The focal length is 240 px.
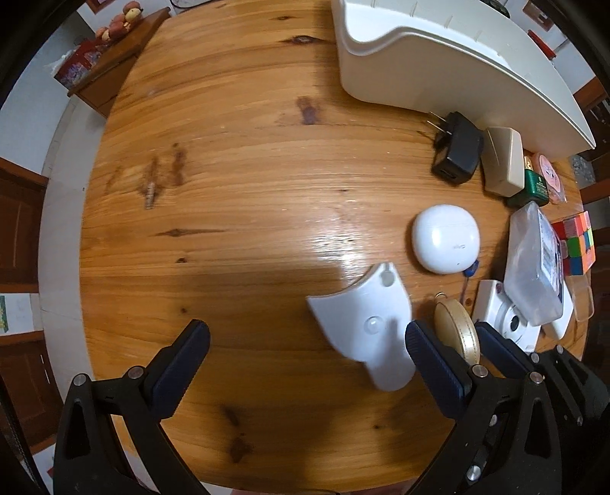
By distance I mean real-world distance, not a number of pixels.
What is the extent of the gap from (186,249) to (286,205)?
0.075 meters

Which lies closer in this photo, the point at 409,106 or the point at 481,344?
the point at 481,344

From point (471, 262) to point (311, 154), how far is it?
0.433 ft

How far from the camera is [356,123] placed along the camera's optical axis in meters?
0.154

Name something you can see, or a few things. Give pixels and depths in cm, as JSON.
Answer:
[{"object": "white curved plate", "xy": [362, 316], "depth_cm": 12.4}]

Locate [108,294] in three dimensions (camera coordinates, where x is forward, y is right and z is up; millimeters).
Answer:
(146, -168, -34)

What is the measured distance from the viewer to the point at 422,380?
0.138 meters

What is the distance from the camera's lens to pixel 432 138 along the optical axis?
0.153 m

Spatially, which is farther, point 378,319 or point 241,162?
point 241,162

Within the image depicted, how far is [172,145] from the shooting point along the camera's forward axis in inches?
6.10

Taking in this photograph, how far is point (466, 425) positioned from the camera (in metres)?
0.041

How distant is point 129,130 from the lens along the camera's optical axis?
0.158m

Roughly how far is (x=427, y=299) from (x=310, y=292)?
80mm

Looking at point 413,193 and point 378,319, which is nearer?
point 378,319

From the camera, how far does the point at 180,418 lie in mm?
137

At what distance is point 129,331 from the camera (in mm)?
143

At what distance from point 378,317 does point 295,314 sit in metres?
0.051

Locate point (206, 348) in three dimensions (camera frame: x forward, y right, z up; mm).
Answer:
(103, -50, -47)
